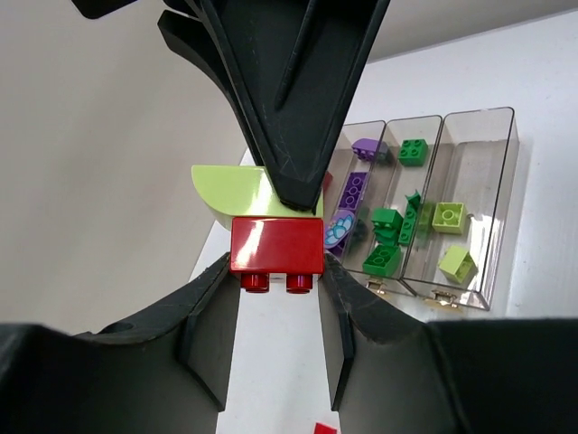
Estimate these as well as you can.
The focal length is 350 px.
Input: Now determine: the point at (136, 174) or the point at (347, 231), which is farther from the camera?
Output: the point at (136, 174)
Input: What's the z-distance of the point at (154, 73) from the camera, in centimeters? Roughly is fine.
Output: 60cm
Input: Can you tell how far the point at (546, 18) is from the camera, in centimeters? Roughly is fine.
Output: 50cm
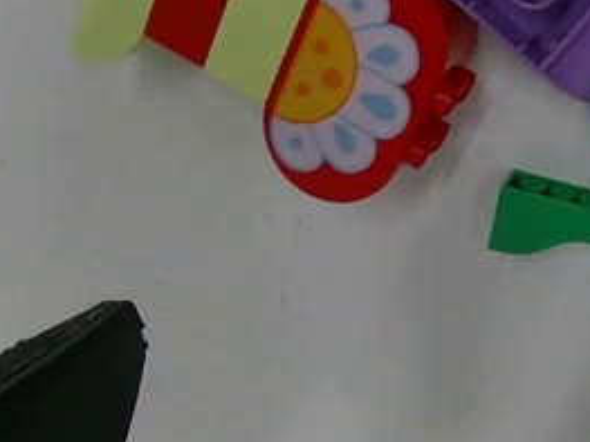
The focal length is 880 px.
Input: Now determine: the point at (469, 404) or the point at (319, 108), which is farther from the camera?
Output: the point at (469, 404)
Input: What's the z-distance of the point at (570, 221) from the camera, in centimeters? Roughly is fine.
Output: 22cm
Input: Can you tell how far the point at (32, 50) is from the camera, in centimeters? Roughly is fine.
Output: 29cm
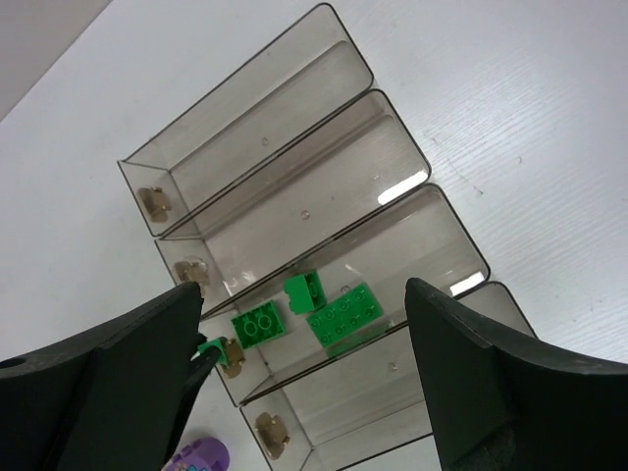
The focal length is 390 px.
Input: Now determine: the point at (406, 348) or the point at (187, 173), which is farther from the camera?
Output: the point at (187, 173)
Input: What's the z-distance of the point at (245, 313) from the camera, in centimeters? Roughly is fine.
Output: 36cm
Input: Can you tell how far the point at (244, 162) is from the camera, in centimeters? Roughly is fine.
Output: 38cm
